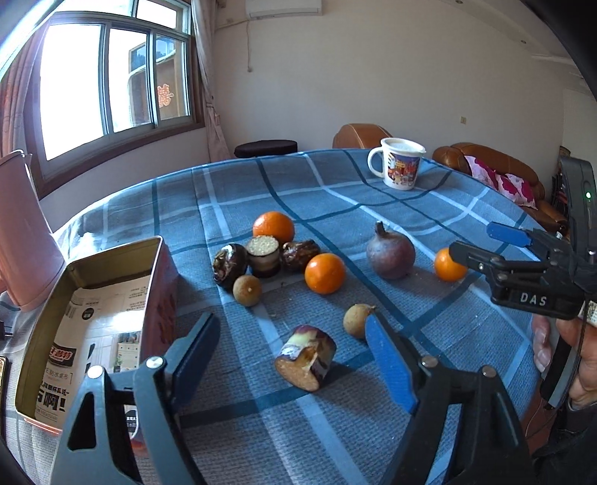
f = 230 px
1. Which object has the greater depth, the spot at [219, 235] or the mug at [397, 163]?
mug at [397, 163]
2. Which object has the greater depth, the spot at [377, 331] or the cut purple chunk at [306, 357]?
cut purple chunk at [306, 357]
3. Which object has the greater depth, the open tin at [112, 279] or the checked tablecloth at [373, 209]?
checked tablecloth
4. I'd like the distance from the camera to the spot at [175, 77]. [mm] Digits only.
1451
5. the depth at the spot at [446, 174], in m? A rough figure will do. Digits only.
0.41
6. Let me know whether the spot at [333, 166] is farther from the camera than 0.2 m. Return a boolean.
true
